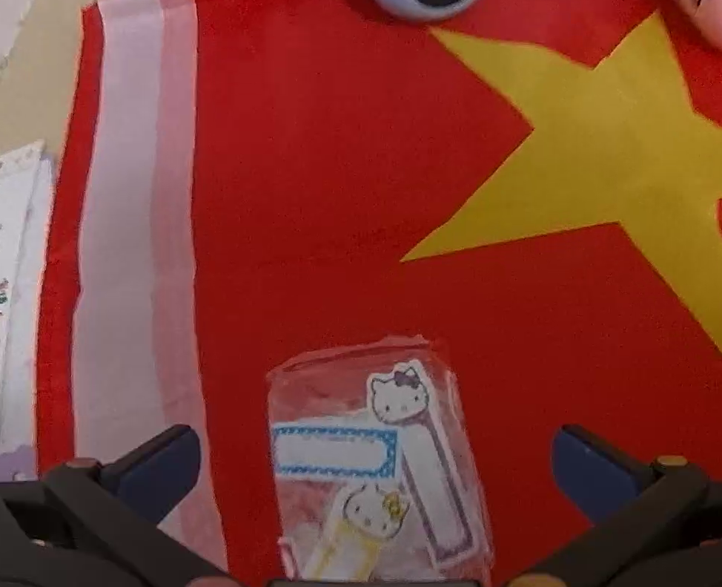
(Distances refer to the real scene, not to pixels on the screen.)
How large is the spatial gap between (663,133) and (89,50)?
360 millimetres

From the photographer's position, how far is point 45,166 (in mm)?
286

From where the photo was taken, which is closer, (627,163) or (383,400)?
(383,400)

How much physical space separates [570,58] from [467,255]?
0.472 feet

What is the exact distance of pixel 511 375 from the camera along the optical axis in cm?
20.8

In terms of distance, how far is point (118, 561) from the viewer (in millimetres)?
67

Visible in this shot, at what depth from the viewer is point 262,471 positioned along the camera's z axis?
204 millimetres

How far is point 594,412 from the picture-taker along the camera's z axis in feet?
0.649

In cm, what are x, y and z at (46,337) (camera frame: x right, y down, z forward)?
(-15.2, 2.1, 23.7)

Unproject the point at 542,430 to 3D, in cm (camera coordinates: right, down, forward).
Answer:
(6.8, 5.2, 19.8)

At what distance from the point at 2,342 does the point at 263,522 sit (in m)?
0.163

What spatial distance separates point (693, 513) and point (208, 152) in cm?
26.2

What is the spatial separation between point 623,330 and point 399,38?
0.661 ft

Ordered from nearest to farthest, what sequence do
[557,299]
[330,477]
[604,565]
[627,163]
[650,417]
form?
[604,565] → [330,477] → [650,417] → [557,299] → [627,163]

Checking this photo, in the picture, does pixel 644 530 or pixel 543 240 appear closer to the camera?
pixel 644 530

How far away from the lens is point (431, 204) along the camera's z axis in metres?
0.243

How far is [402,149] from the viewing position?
0.849ft

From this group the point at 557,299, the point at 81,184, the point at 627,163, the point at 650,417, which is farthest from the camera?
the point at 81,184

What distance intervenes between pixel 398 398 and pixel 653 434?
0.114 m

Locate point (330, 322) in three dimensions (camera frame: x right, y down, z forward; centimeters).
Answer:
(-1.3, 1.2, 22.5)

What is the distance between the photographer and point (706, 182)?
9.23 inches

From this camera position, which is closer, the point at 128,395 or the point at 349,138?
the point at 128,395

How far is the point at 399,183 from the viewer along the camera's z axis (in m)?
0.250
